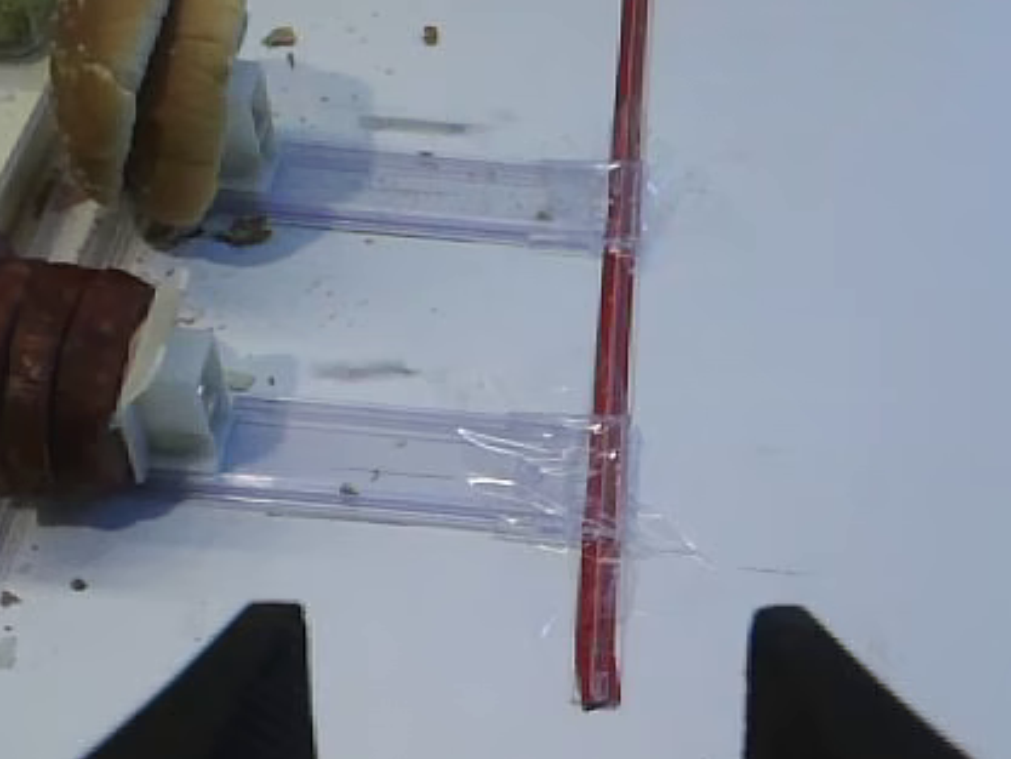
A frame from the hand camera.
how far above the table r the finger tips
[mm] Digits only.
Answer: 174
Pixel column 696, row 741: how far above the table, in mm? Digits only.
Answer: 0
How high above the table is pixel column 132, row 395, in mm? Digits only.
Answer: 51
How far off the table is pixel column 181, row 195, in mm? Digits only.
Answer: 42
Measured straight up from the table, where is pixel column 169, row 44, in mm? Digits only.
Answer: 82
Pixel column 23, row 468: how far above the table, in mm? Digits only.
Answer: 38
